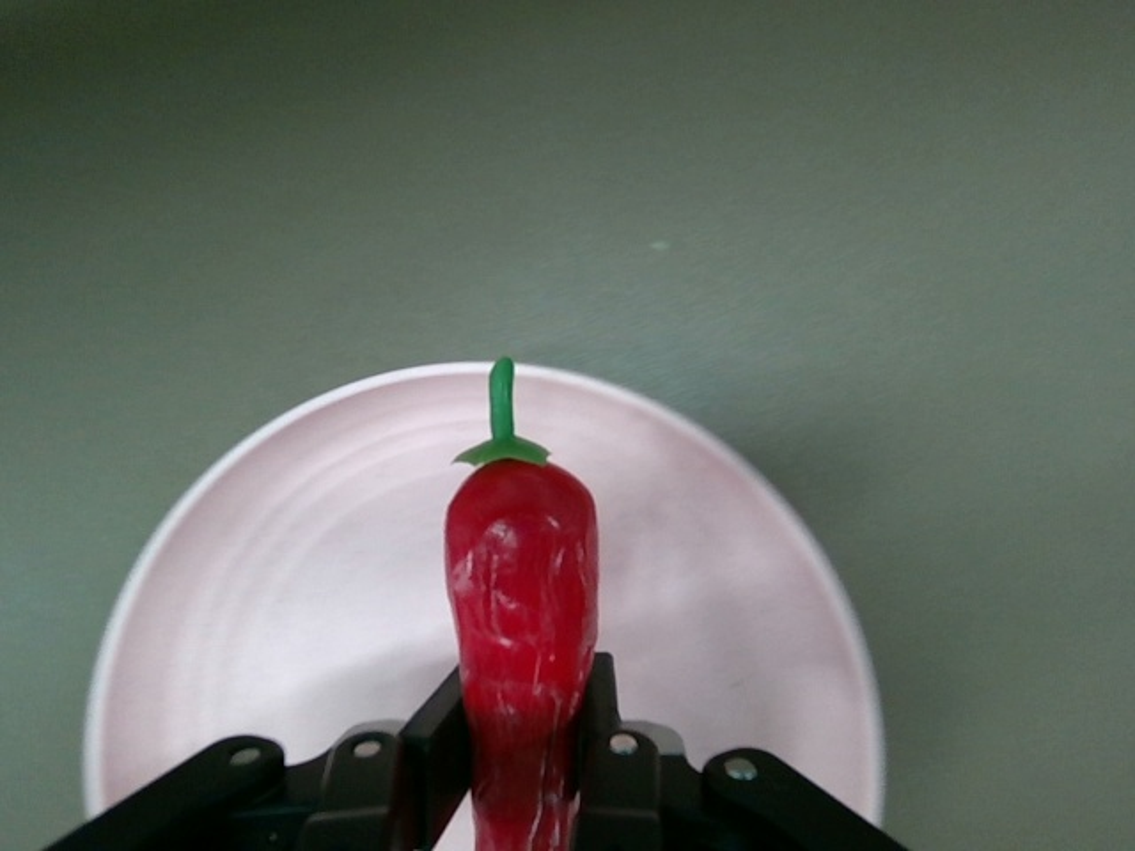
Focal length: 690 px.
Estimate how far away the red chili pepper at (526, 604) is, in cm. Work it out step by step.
Physical size: about 2.8 cm
Edges: (451, 604), (596, 604)
Size in pixels = 596 - 451 = 145 px
Distance from the camera = focal length * physical size / size in pixels = 690 * 2.8 / 145 = 13.3 cm
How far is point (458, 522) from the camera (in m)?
0.133
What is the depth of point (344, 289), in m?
0.201
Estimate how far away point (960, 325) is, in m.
0.194
